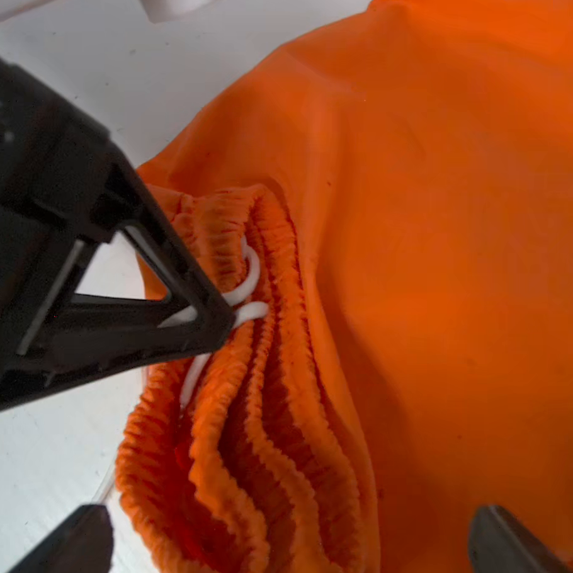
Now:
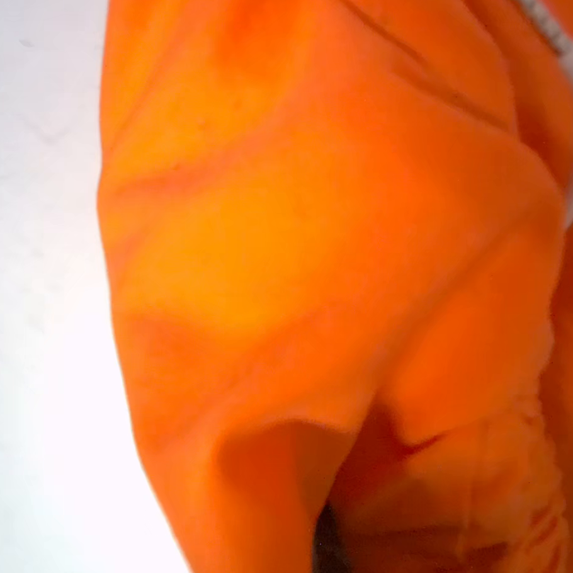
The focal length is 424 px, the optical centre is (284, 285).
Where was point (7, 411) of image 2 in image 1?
out of view
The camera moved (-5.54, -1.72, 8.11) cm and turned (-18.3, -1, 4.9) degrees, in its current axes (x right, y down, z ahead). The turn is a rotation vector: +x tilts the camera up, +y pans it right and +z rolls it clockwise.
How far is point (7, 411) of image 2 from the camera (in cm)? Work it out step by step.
In image 1: out of view, so can't triangulate
Estimated depth: about 13.6 cm
